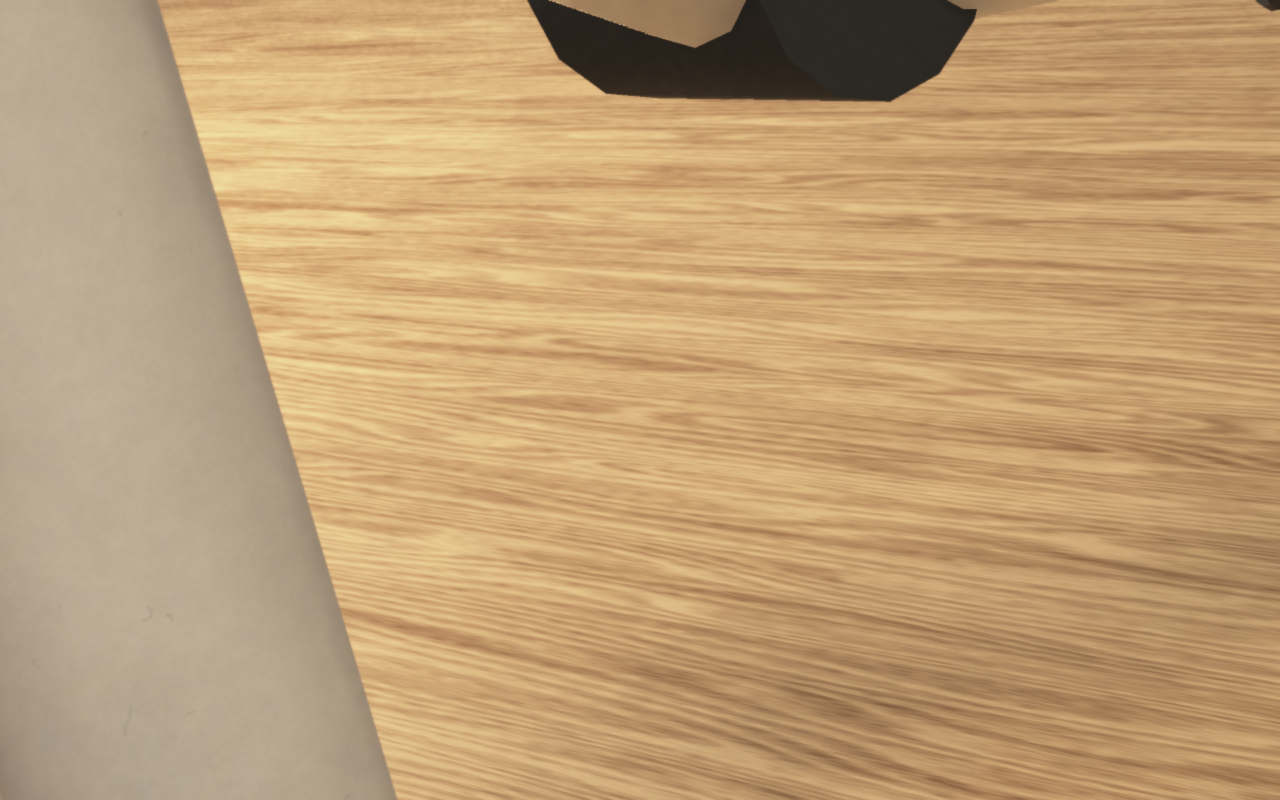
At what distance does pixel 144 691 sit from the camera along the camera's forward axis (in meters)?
0.414

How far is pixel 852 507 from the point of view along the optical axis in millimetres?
1090

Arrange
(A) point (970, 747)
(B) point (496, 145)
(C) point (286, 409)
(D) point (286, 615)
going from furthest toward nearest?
(B) point (496, 145) > (C) point (286, 409) > (A) point (970, 747) > (D) point (286, 615)

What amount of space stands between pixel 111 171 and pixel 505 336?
996 millimetres

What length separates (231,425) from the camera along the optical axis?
0.416 metres

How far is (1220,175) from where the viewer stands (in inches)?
51.90

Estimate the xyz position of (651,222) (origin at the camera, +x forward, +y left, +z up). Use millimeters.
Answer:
(1499, -6, 90)

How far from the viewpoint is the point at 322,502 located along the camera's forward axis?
49.41 inches

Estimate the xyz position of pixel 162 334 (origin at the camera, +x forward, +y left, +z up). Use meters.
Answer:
(0.405, 0.065, 0.009)

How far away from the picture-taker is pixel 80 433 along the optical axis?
0.402m

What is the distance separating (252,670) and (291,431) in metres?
0.940

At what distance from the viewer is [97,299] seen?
15.71 inches

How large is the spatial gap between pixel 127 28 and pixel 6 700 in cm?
9.6

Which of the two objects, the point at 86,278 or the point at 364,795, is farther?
the point at 364,795

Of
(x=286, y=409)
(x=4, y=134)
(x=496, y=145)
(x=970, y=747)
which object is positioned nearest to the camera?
(x=4, y=134)

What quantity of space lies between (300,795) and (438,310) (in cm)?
104.2

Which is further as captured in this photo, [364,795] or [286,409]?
[286,409]

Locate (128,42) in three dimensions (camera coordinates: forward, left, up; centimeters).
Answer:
(40.1, 6.9, 4.8)

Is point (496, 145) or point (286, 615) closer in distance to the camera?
point (286, 615)

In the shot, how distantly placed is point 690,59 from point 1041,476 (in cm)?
44.0

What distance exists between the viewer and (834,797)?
89.1 cm

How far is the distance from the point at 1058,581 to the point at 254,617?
59.8cm

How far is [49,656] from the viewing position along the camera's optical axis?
412mm
